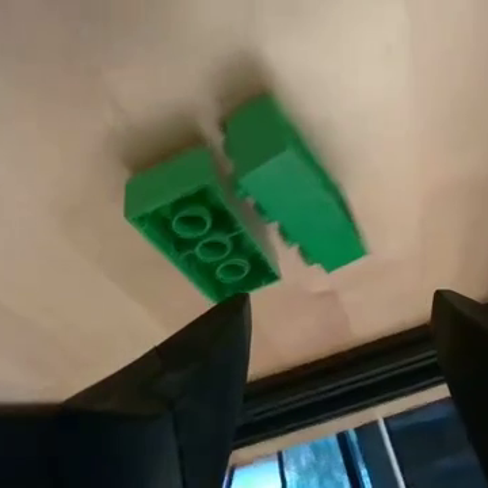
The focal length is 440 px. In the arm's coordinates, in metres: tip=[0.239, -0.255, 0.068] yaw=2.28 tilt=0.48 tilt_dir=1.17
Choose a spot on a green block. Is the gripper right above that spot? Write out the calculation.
Green block: pixel (186, 214)
Where the gripper would land: (296, 191)
Error right in the image: about -0.037 m
Error up in the image: about -0.013 m
Image right, in the arm's axes = (cos(yaw), sin(yaw)) = (cos(2.28), sin(2.28)) = (-0.651, 0.759)
Image up, in the arm's axes = (-sin(yaw), cos(yaw)) = (-0.759, -0.651)
Move = error right * image right + error up * image up = -0.037 * (-0.651, 0.759) + (-0.013) * (-0.759, -0.651) = (0.034, -0.020) m
Target = tip + move = (0.239, -0.255) + (0.034, -0.020) = (0.273, -0.275) m
Length of the move = sqrt(0.034^2 + (-0.020)^2) = 0.039 m
Lined up (within 0.02 m)? 0.039 >= 0.02, so no
